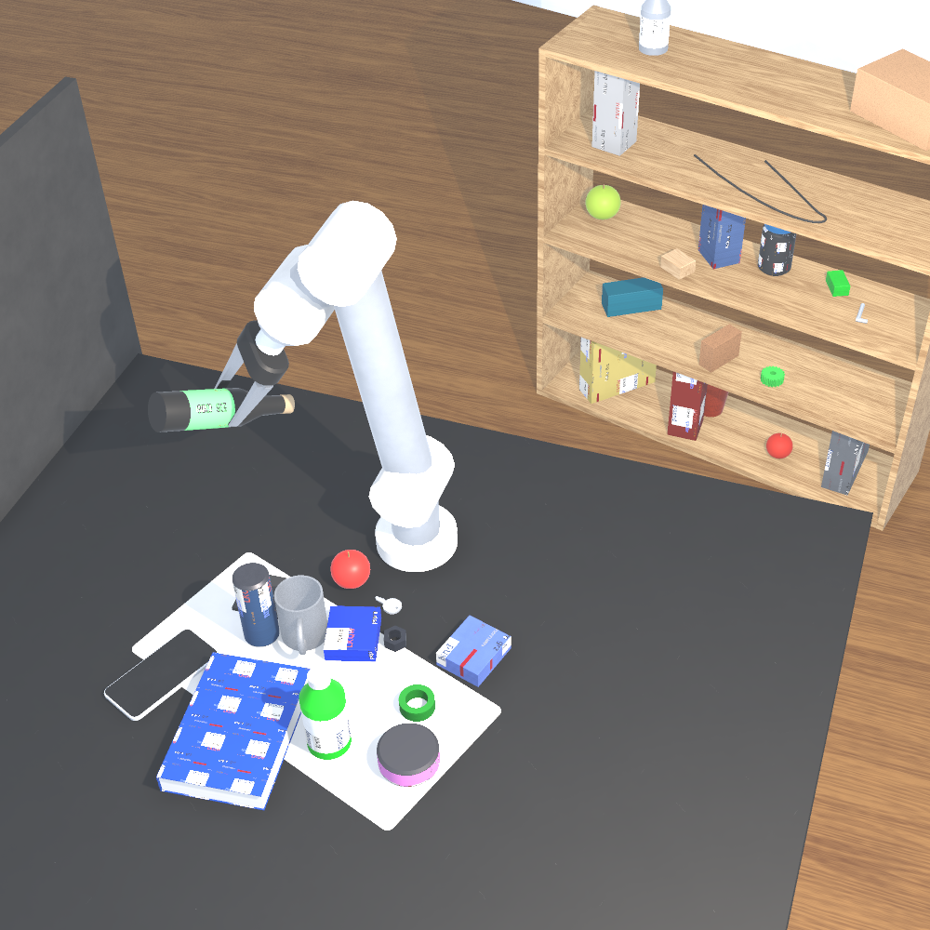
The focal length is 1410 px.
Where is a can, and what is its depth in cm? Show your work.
Pixel: (256, 604)
Opposite edges: (238, 608), (274, 601)
Span in the image = √((274 - 238)² + (608 - 601)²) = 37 px
True span ≈ 5.1 cm
Depth = focal length × true span / span in the image = 1410 × 5.1 / 37 = 194.4 cm
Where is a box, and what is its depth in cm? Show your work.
Pixel: (473, 650)
Opposite edges: (454, 673), (492, 628)
Span in the image = √((492 - 454)² + (673 - 628)²) = 59 px
True span ≈ 8.9 cm
Depth = focal length × true span / span in the image = 1410 × 8.9 / 59 = 212.7 cm
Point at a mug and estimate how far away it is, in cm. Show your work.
Pixel: (301, 613)
Opposite edges: (295, 575), (307, 650)
Span in the image = √((307 - 295)² + (650 - 575)²) = 76 px
True span ≈ 11.0 cm
Depth = focal length × true span / span in the image = 1410 × 11.0 / 76 = 204.1 cm
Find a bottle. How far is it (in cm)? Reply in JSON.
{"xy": [208, 408], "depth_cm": 212.2}
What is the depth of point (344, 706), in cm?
189.3
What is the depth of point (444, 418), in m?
3.439
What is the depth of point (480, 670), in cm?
200.7
